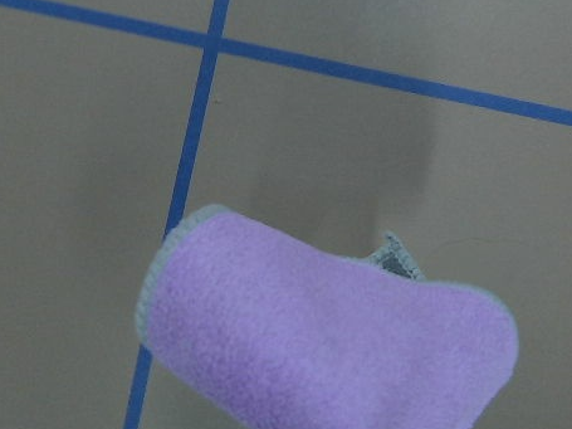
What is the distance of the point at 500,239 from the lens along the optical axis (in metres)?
0.39

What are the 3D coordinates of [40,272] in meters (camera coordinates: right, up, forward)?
(-0.168, -0.039, 0.413)

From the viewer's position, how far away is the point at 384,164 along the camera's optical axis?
39.2 centimetres

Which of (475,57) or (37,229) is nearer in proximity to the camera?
(475,57)

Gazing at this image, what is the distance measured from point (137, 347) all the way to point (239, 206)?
12.1cm

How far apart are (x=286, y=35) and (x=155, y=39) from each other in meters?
0.09

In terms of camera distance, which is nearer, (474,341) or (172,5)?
(474,341)

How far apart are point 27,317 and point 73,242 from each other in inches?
2.43

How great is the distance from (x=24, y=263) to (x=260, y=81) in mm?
206

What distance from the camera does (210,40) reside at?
0.39m

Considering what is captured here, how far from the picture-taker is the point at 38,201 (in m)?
0.41

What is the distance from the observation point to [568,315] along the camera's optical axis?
0.39 meters

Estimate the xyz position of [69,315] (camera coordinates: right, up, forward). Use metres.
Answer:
(-0.149, -0.069, 0.415)

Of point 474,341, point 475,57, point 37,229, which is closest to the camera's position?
point 474,341

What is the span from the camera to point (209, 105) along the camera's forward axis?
397 mm

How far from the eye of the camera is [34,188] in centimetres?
40.9

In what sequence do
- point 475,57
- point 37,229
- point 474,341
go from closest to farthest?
point 474,341, point 475,57, point 37,229

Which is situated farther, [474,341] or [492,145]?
[492,145]

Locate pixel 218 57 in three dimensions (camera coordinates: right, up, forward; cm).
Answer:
(-4.6, 10.7, 39.4)

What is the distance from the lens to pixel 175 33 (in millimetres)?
395

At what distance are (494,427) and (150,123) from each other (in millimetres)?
316

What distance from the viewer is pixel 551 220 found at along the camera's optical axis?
388 millimetres

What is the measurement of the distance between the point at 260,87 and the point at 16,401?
27.6cm
